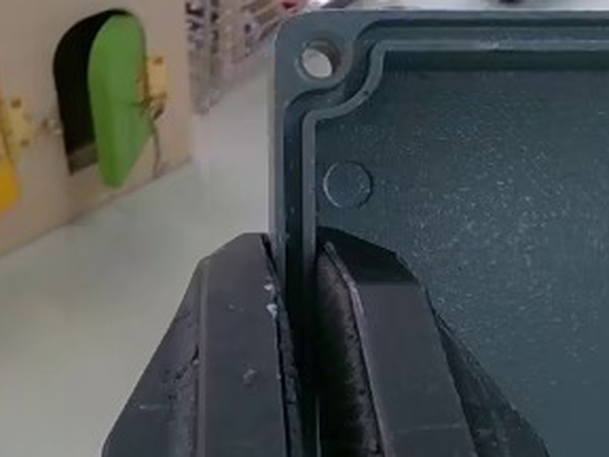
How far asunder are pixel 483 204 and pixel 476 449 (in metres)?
0.052

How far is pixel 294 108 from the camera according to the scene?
0.093m

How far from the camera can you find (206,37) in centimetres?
44.6

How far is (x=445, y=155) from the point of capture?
0.111m

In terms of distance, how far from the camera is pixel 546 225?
11.4 centimetres

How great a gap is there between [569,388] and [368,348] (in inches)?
2.20

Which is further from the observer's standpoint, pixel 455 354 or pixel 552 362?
pixel 552 362

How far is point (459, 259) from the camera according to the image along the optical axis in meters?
0.113

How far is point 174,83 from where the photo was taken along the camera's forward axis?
388mm

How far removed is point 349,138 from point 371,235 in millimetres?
13

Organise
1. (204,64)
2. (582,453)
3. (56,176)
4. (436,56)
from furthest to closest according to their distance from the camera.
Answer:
(204,64) → (56,176) → (582,453) → (436,56)

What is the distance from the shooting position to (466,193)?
112 millimetres

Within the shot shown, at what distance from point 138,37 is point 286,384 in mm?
311

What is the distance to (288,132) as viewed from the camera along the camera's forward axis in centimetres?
9.3

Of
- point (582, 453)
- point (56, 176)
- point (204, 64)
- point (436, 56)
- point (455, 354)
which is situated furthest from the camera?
point (204, 64)

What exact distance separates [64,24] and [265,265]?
0.893 feet

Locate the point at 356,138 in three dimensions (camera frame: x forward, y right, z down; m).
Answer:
(0.108, 0.006, -0.012)

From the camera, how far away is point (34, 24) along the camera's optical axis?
31.8cm

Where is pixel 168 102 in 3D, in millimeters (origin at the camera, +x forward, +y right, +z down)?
(389, -65, -60)

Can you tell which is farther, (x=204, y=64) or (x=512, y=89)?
(x=204, y=64)

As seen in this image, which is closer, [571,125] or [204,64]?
[571,125]

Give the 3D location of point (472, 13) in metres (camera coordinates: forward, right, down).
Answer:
(0.093, 0.018, -0.024)

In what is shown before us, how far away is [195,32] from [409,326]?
398 mm
